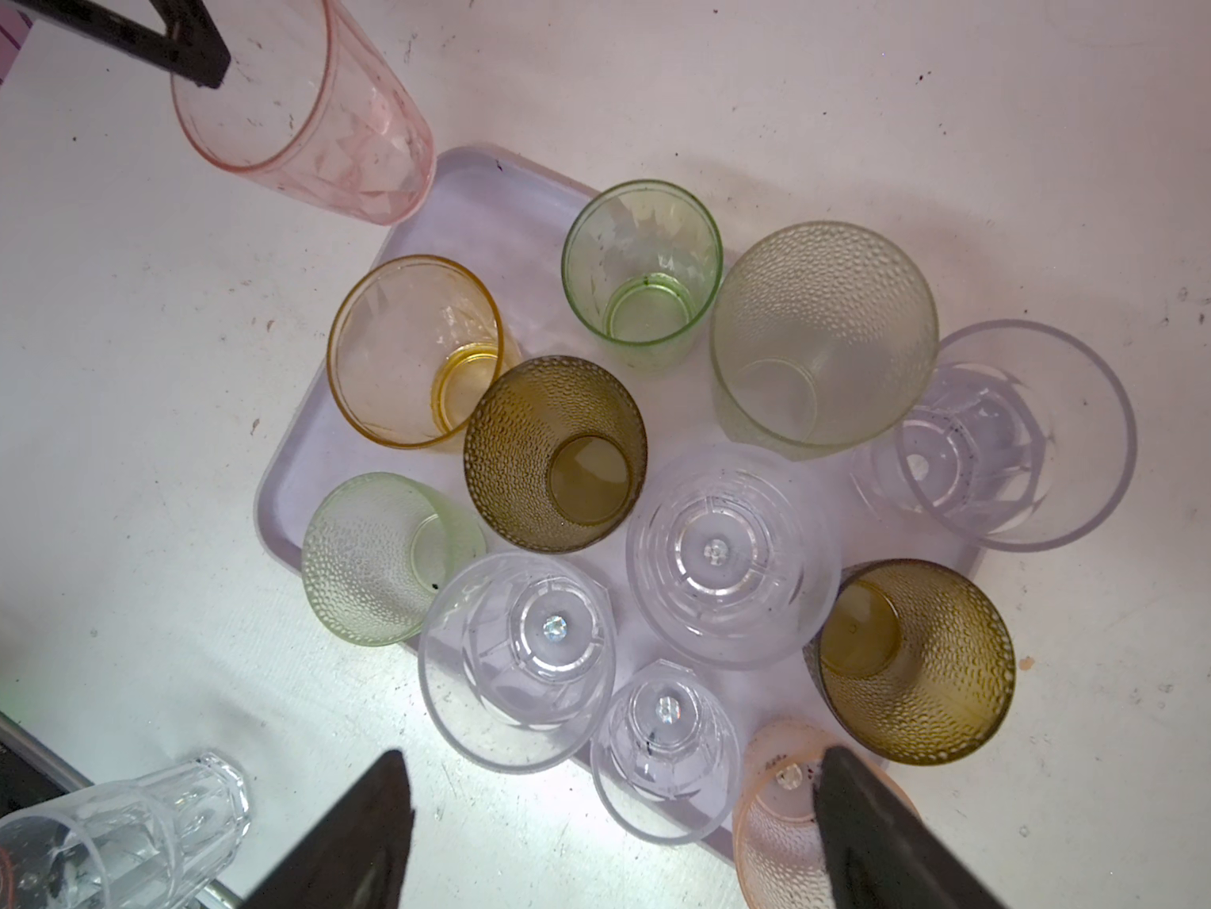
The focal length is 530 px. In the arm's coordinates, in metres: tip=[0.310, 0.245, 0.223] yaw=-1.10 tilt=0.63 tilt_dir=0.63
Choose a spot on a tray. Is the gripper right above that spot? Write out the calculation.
Tray: at (496, 216)
Where the gripper would land: (655, 633)
Gap right in the picture ≈ -0.101 m
Gap up in the picture ≈ 0.242 m
Picture right, in the arm's axes = (cos(yaw), sin(yaw)) = (cos(-1.10), sin(-1.10)) = (0.454, -0.891)
Picture up, in the arm's axes = (-sin(yaw), cos(yaw)) = (0.891, 0.454)
Move = gap right × picture right + gap up × picture up = -0.101 × (0.454, -0.891) + 0.242 × (0.891, 0.454) = (0.170, 0.200) m
New position = tip + move = (0.310, 0.245) + (0.170, 0.200) = (0.480, 0.445) m
Length of the move = √(0.170² + 0.200²) = 0.262 m
Lined up (within 0.02 m)? 0.262 ≥ 0.02, so no
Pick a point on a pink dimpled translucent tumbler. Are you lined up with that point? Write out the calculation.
Pink dimpled translucent tumbler: at (311, 124)
Where the gripper would land: (655, 633)
Gap right in the picture ≈ -0.124 m
Gap up in the picture ≈ 0.189 m
Picture right, in the arm's axes = (cos(yaw), sin(yaw)) = (cos(-1.10), sin(-1.10)) = (0.454, -0.891)
Picture up, in the arm's axes = (-sin(yaw), cos(yaw)) = (0.891, 0.454)
Move = gap right × picture right + gap up × picture up = -0.124 × (0.454, -0.891) + 0.189 × (0.891, 0.454) = (0.112, 0.196) m
New position = tip + move = (0.310, 0.245) + (0.112, 0.196) = (0.422, 0.441) m
Length of the move = √(0.112² + 0.196²) = 0.226 m
Lined up (within 0.02 m)? 0.226 ≥ 0.02, so no
